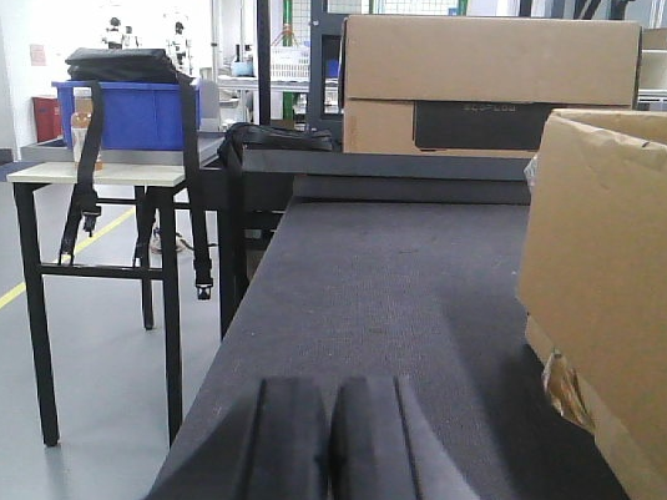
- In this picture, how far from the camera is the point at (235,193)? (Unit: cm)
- approx. 154.6 cm
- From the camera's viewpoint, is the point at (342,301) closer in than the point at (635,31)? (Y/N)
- Y
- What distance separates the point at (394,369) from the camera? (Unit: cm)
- approx. 50.1 cm
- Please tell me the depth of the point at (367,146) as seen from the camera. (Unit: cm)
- approx. 103.4 cm
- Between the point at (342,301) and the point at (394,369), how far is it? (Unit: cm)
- approx. 15.7 cm
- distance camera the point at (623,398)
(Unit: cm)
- approx. 35.3 cm
